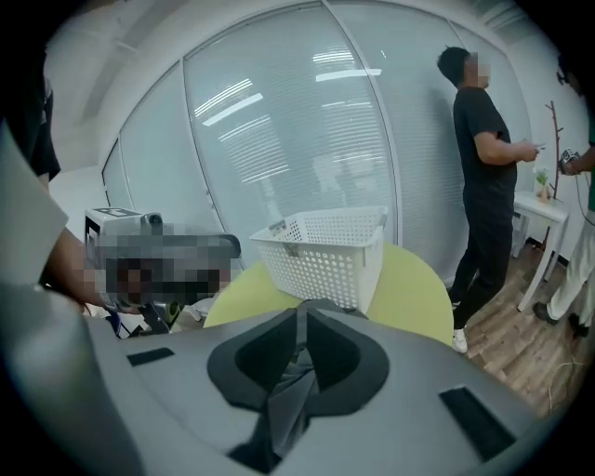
Let me know the depth of pixel (352, 144). Report lengths in cm.
Answer: 64.2
Find the basket. Give the pixel, then the depth in cm.
Answer: (324, 251), 25.5cm
